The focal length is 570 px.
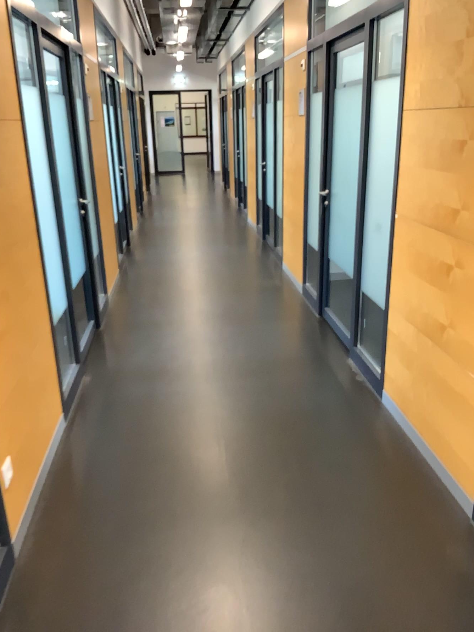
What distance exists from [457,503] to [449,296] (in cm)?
87

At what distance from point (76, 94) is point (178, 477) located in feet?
9.72

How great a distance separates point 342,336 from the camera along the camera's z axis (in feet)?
13.6

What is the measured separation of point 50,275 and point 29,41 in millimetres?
1282

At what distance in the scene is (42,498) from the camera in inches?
98.4

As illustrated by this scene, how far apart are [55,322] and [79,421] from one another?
58 centimetres

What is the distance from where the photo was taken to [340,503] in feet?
7.95

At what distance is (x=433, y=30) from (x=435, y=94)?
0.89 feet

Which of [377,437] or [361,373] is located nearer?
[377,437]

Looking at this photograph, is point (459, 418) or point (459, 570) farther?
point (459, 418)

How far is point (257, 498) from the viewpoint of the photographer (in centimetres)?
247

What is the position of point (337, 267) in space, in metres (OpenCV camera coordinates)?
(0.77, -0.38, 4.37)

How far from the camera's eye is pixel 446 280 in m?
2.41

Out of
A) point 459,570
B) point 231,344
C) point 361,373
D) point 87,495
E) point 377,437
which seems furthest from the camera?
point 231,344

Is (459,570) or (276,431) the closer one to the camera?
(459,570)

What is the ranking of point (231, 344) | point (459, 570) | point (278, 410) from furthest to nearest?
point (231, 344)
point (278, 410)
point (459, 570)

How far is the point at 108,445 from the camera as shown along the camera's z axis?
291 centimetres

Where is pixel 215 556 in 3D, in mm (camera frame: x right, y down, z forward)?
(-82, 907, 2142)

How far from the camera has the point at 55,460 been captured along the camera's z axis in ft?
9.09

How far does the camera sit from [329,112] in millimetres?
4372

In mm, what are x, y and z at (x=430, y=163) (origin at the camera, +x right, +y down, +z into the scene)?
(844, -666, 2485)

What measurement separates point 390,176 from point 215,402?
1.63 metres

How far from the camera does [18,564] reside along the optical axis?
2.14m
